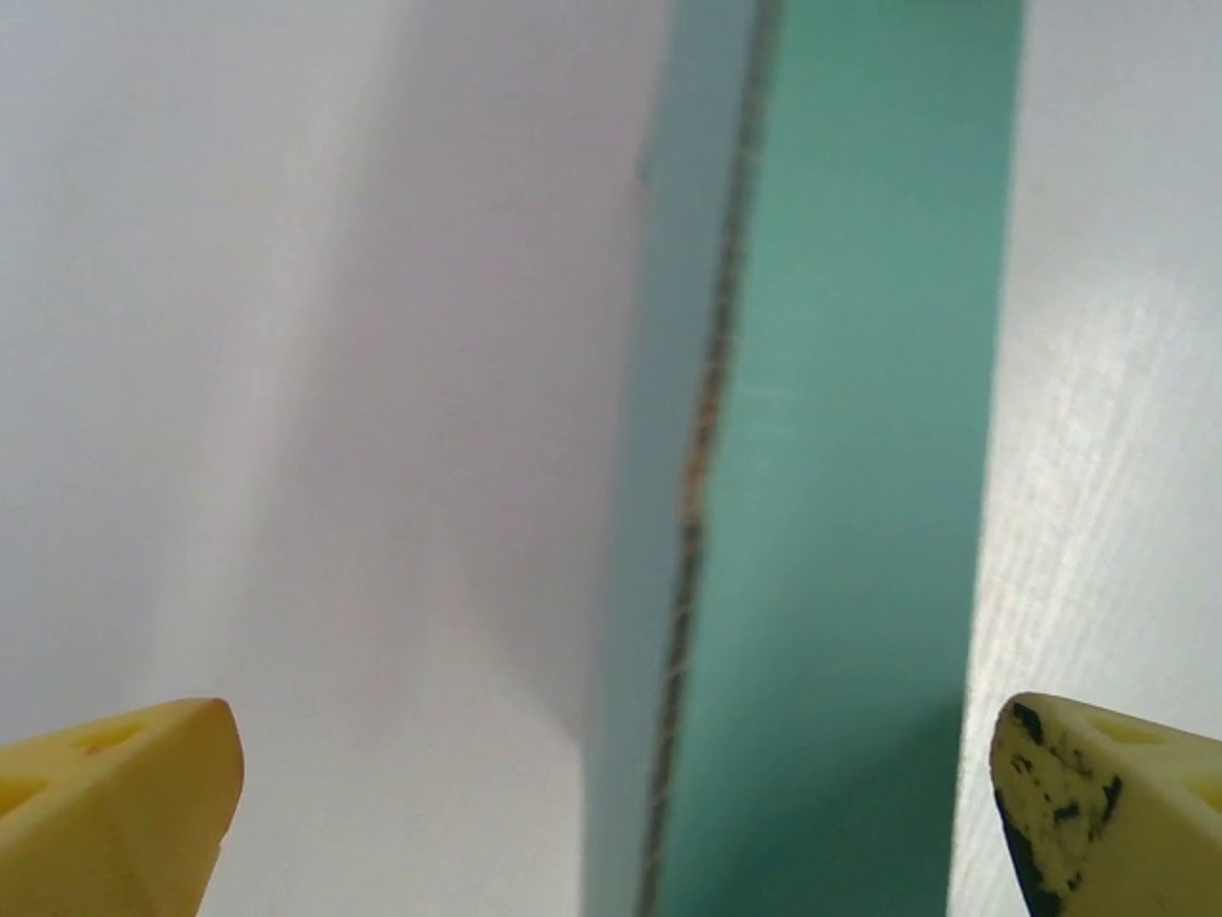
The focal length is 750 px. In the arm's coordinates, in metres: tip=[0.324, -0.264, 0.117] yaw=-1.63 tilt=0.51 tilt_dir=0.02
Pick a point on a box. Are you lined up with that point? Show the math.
Box: pixel (778, 707)
Going straight down, the gripper lands at: (636, 613)
Gap right in the image ≈ 0.019 m
Gap up in the image ≈ 0.006 m (measured parallel to the ground, though from here the point appears below the landing spot)
Image right, in the arm's axes = (cos(yaw), sin(yaw)) = (cos(-1.63), sin(-1.63)) = (-0.059, -0.998)
Image up, in the arm's axes = (-sin(yaw), cos(yaw)) = (0.998, -0.059)
Move = gap right · image right + gap up · image up = 0.019 · (-0.059, -0.998) + 0.006 · (0.998, -0.059) = (0.005, -0.019) m
Goal = tip + move = (0.324, -0.264) + (0.005, -0.019) = (0.329, -0.283) m
Distance to move = √(0.005² + (-0.019)²) = 0.01965 m
Lined up (within 0.02 m)? 0.01965 < 0.02, so yes
